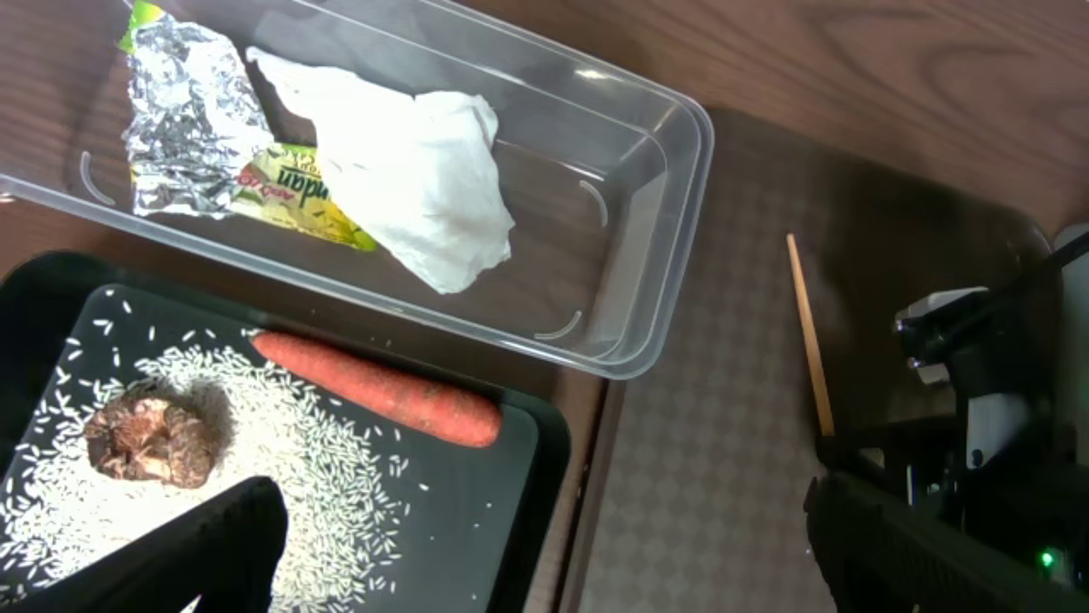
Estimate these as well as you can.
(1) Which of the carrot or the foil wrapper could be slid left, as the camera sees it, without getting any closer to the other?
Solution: The foil wrapper.
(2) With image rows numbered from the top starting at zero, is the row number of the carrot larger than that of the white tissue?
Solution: Yes.
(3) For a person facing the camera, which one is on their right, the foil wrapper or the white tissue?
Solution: The foil wrapper.
